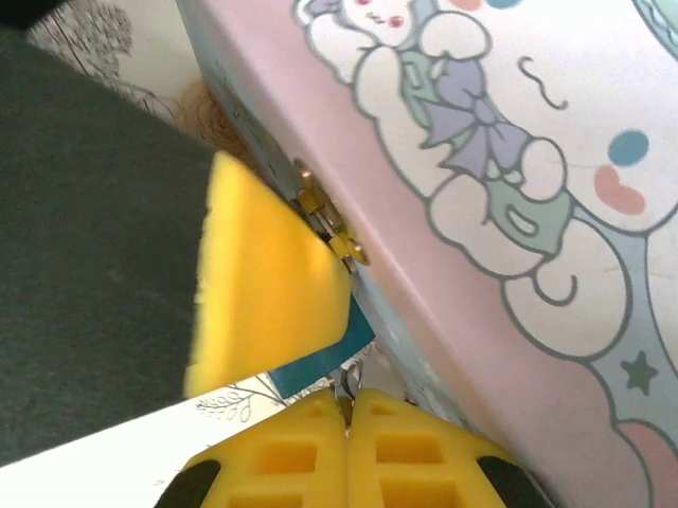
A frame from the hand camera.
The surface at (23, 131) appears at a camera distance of 0.051 meters.
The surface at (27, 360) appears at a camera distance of 0.046 meters.
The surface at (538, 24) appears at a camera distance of 0.071 meters.
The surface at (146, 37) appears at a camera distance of 0.144 meters.
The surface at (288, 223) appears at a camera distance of 0.069 meters.
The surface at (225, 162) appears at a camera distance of 0.061 meters.
